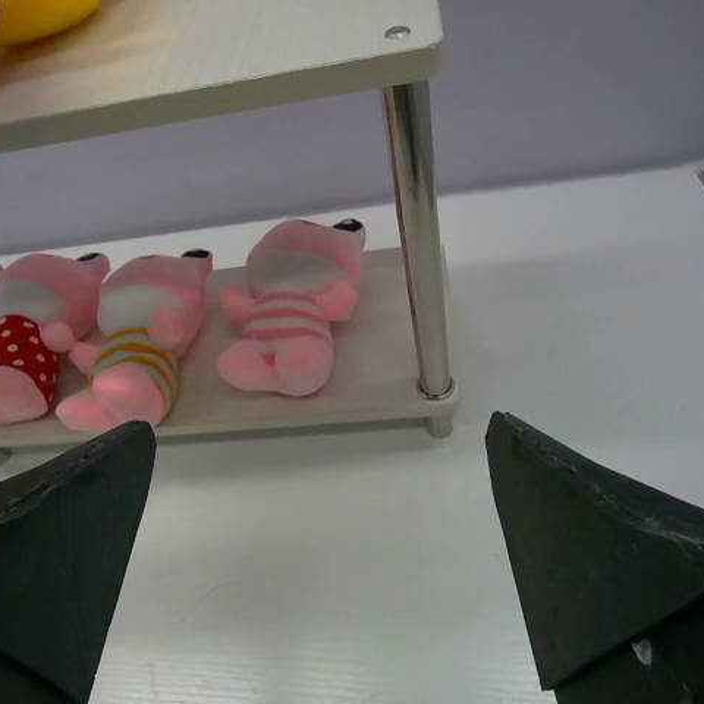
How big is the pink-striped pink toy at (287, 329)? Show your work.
True size: about 15.2 cm
Opposite edges: (283, 393), (296, 220)
Size in pixels = sqrt((296 - 283)^2 + (393 - 220)^2) = 173 px
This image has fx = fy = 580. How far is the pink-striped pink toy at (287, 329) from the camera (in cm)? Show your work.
Distance from the camera = focal length * true size / size in pixels = 580 * 15.2 / 173 = 51.0 cm
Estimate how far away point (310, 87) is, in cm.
26.8
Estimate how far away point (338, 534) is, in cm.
48.3
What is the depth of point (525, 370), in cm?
55.0
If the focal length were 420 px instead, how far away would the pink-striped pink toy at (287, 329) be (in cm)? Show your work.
Distance from the camera = focal length * true size / size in pixels = 420 * 15.2 / 173 = 36.9 cm
